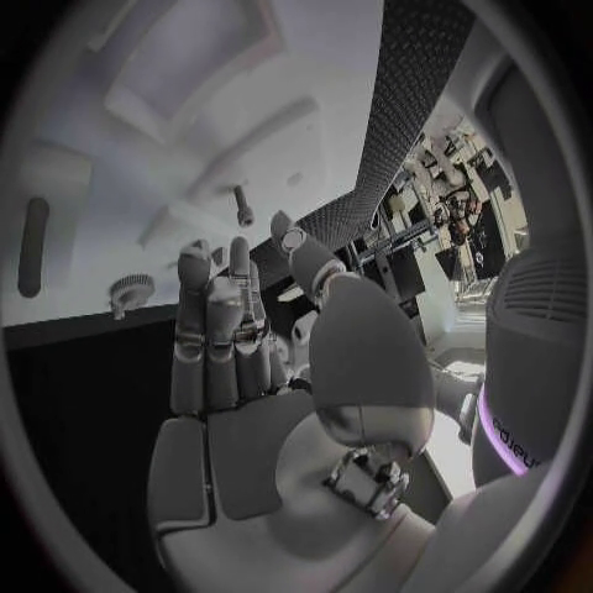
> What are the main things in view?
A robotic hand, a white surface, a gear, a small bolt-like peg and a cluttered background
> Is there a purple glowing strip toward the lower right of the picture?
Yes, a curved purple strip glows there.
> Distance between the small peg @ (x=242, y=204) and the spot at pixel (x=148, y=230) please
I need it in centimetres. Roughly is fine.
~9 centimeters
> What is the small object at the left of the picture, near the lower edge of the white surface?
A small gear
